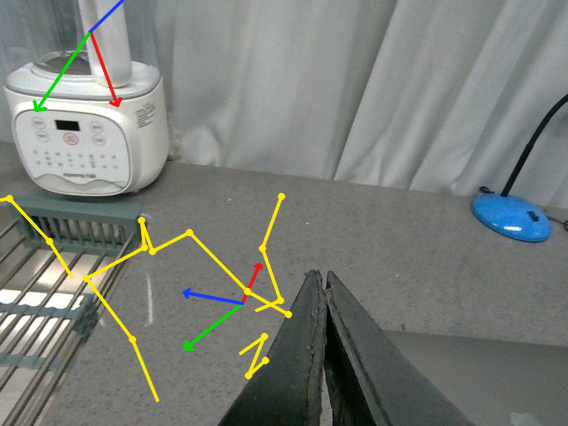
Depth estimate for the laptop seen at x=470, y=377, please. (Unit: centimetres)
~37.9 cm
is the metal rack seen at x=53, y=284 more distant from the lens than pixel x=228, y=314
yes
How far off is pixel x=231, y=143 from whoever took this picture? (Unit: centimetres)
~69.5 cm
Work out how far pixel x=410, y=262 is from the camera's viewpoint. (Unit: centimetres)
~54.0 cm
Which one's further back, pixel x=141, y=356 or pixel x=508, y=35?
pixel x=508, y=35
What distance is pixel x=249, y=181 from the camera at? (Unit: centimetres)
~68.6 cm
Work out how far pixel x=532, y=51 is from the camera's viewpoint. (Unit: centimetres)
~57.5 cm
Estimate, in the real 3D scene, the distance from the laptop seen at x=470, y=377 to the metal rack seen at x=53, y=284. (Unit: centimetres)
~54.6 cm
